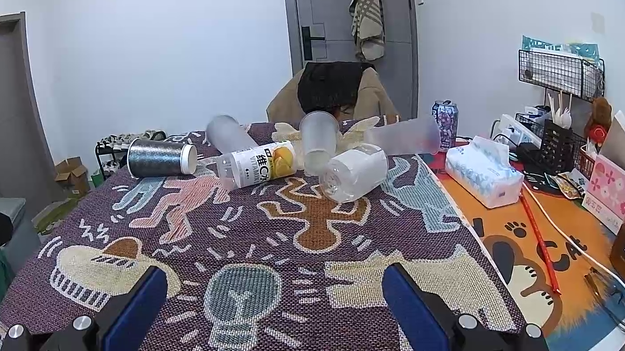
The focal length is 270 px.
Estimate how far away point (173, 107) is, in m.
1.934
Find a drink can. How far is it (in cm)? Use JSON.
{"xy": [444, 123], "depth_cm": 49.9}
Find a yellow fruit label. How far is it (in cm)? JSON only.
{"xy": [259, 163], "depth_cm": 44.2}
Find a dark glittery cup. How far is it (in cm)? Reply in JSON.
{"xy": [162, 157], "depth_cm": 51.2}
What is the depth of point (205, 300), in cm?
25.7
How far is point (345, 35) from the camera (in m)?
1.571
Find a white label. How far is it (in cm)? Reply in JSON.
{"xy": [355, 171], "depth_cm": 36.2}
